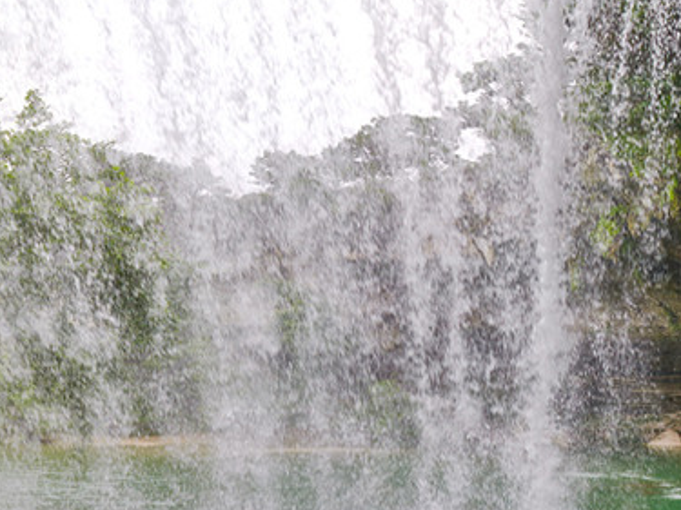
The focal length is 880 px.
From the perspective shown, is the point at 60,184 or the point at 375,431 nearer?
the point at 60,184

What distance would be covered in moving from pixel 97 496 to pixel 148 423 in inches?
227

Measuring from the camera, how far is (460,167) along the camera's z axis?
15.8m

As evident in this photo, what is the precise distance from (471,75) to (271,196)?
16.5ft

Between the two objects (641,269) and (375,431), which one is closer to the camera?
(641,269)

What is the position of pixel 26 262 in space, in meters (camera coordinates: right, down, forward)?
(-4.36, 0.07, 13.07)

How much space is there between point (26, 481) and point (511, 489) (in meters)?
7.50

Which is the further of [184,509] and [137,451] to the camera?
[137,451]

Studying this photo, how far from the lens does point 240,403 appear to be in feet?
67.2

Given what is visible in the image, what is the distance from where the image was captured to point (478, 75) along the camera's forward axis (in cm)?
1309

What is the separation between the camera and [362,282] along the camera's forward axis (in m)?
20.1

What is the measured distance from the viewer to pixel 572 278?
1584 centimetres

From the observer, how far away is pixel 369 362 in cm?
2105

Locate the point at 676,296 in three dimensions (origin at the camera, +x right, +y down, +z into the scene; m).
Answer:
(5.66, 0.70, 14.37)

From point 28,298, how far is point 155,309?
73.3 inches

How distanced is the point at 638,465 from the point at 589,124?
7383 millimetres

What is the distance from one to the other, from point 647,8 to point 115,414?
1284cm

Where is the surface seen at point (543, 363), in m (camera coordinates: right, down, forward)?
(4.53, 2.38, 19.30)

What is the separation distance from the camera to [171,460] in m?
18.4

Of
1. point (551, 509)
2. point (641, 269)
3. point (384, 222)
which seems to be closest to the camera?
point (551, 509)

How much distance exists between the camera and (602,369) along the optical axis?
17.8 meters

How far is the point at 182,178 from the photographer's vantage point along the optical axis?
47.5 feet

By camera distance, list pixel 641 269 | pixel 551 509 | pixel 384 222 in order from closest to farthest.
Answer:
pixel 551 509 < pixel 641 269 < pixel 384 222
